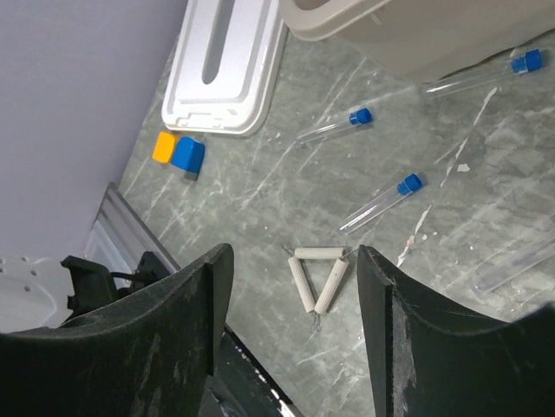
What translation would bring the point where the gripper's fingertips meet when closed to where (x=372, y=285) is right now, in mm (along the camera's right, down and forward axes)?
(20, 4, -42)

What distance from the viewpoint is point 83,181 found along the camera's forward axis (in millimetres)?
646

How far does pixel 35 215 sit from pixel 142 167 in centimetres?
18.5

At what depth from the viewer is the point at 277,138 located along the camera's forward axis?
416 millimetres

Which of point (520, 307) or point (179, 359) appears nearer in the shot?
point (179, 359)

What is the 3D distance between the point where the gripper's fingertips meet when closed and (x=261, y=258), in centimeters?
25.9

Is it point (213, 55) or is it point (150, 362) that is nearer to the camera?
point (150, 362)

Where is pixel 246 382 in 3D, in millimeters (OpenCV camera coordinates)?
(-31, 178, 389)

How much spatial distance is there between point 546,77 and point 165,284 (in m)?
0.279

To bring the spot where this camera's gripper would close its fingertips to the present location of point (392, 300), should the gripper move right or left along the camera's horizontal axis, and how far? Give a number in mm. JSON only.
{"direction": "right", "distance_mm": 20}

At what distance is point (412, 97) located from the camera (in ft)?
1.019

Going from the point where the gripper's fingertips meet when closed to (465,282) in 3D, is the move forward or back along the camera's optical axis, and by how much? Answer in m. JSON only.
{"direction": "forward", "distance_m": 0.111}

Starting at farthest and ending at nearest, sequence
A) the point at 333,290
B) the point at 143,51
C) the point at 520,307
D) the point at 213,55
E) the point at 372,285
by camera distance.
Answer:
the point at 143,51 → the point at 213,55 → the point at 333,290 → the point at 520,307 → the point at 372,285

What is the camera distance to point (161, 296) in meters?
0.096

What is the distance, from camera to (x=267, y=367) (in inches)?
14.79

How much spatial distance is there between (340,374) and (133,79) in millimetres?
541

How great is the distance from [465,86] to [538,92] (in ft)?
0.170

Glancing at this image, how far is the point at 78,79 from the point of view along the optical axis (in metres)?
0.575

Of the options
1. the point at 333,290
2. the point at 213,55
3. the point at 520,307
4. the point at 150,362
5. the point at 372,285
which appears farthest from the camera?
the point at 213,55

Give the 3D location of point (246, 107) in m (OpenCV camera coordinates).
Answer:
(-0.035, -0.117, 0.441)

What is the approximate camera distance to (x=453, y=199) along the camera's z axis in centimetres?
27.5

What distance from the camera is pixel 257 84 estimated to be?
43.0cm

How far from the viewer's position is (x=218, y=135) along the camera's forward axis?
1.611ft

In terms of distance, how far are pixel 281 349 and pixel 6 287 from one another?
0.783 ft

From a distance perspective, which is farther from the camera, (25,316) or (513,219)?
(25,316)

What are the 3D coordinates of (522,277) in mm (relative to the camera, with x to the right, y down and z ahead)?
(163, 46, 236)

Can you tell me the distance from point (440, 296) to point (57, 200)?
67.4 centimetres
